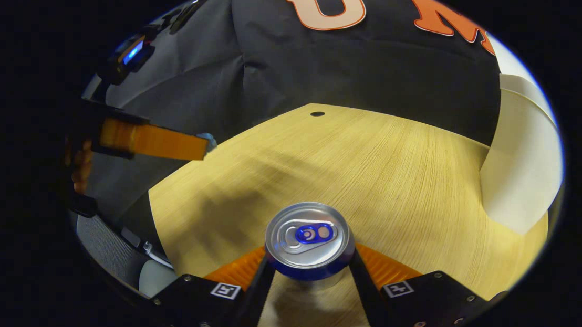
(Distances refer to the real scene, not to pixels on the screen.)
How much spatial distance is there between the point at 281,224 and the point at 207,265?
0.598 feet

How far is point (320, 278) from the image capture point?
0.297 ft

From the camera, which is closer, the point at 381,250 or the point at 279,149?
the point at 381,250

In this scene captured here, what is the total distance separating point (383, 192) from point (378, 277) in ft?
0.670

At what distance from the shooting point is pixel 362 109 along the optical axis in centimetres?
59.0

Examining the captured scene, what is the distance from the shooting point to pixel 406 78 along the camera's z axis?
0.362 meters

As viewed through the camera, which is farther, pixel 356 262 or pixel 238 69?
pixel 238 69

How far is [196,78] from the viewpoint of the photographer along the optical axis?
57.9 cm

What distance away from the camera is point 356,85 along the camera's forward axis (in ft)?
1.702

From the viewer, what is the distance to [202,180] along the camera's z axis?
367 mm

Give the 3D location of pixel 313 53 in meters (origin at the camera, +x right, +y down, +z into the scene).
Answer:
(0.069, -0.475, 0.501)

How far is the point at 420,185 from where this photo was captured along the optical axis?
0.780 ft

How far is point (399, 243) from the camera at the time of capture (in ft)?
0.534

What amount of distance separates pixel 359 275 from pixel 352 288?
0.084 metres

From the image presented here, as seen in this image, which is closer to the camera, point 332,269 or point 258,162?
point 332,269

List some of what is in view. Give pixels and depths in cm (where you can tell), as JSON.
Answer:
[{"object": "crumpled paper", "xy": [207, 137]}, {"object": "garbage bin", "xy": [524, 165]}, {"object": "pop can", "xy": [309, 240], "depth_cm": 10.3}]

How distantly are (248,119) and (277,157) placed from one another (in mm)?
446

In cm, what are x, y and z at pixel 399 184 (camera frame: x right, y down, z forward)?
(19.2, 4.0, 25.2)
